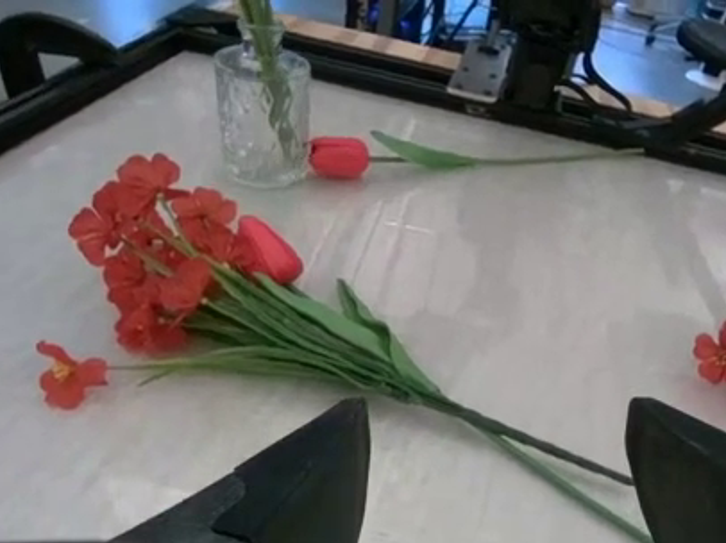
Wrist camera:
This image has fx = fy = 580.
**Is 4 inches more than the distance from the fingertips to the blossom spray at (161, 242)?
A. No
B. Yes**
A. No

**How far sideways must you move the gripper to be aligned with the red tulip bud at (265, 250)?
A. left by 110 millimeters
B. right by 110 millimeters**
A. left by 110 millimeters

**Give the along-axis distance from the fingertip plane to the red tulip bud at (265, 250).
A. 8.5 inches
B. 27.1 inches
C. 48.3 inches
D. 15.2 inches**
A. 8.5 inches

